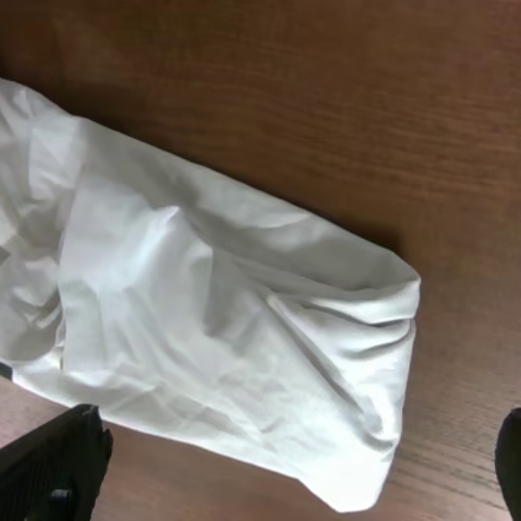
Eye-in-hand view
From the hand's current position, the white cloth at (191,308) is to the left.
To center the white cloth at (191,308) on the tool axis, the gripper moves 6.0 centimeters to the left and 5.8 centimeters down.
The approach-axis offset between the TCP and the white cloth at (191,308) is 14.7 centimeters.
